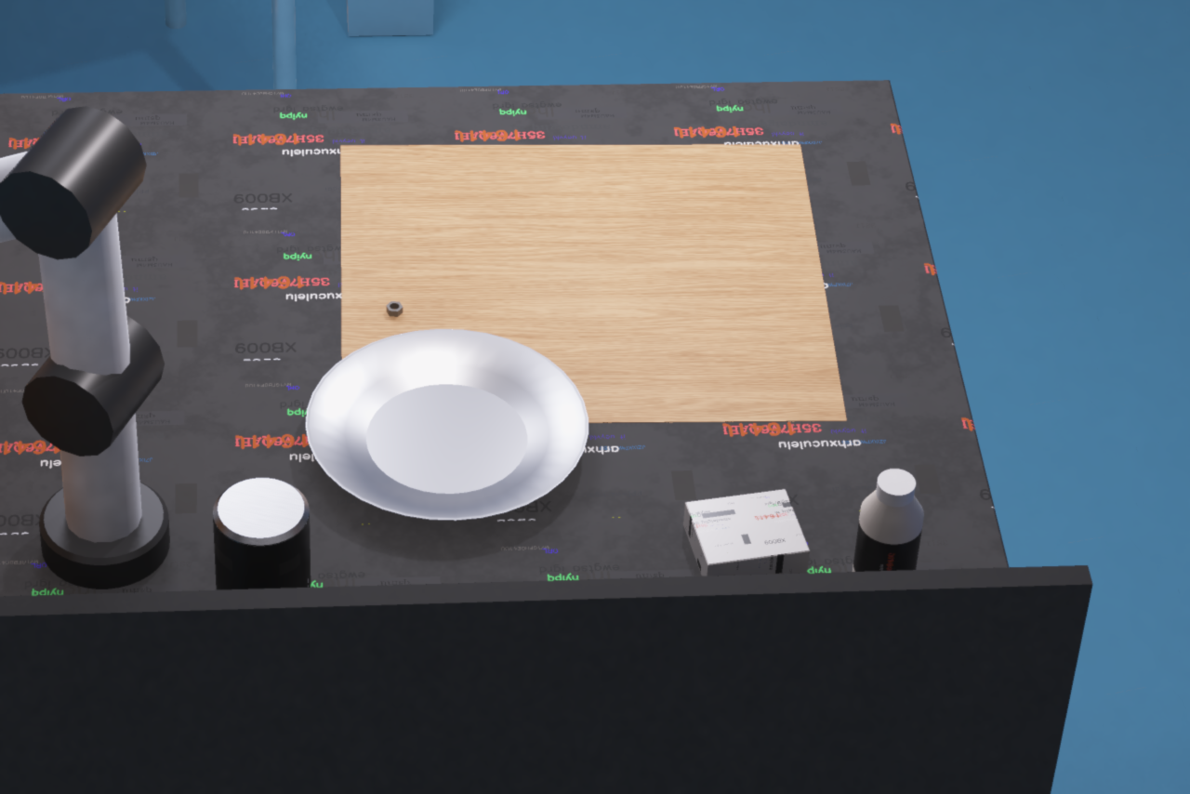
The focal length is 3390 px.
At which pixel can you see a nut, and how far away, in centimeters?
(394, 306), 294.7 centimeters

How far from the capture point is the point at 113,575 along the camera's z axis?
2669 millimetres

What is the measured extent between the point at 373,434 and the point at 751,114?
570 millimetres

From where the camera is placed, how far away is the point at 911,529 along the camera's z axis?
2.664 metres

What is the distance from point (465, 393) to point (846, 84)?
580 millimetres

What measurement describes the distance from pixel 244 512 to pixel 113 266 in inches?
8.82

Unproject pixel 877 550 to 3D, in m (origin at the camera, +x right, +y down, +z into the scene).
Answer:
(0.223, 0.122, 2.676)

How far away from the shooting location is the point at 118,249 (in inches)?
98.77

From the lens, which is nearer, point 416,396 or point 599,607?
point 599,607

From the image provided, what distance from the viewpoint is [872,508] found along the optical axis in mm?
2666

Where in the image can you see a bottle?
(890,525)

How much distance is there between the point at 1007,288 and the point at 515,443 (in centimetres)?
146.9

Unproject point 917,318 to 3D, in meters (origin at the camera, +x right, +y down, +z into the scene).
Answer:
(0.283, -0.069, 2.972)

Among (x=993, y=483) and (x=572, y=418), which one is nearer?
(x=572, y=418)

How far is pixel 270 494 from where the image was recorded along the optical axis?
8.574 feet

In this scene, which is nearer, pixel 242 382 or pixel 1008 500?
pixel 242 382

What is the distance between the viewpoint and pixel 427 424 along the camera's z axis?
9.302 ft

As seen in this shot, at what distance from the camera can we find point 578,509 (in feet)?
9.102

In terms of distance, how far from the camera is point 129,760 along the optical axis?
2.548 metres
